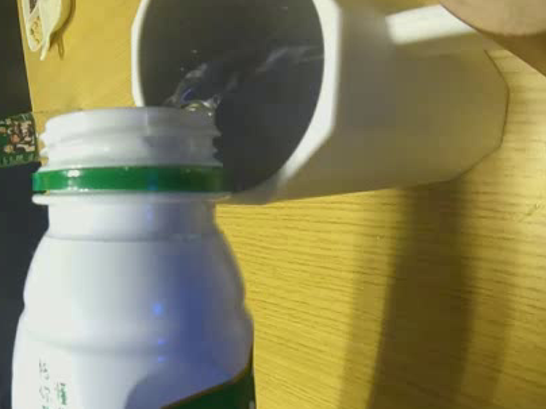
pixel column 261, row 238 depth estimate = 26 cm
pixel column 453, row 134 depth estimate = 12 cm
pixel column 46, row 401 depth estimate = 6 cm
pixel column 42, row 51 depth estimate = 47 cm
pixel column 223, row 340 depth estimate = 8 cm
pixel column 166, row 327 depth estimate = 7 cm
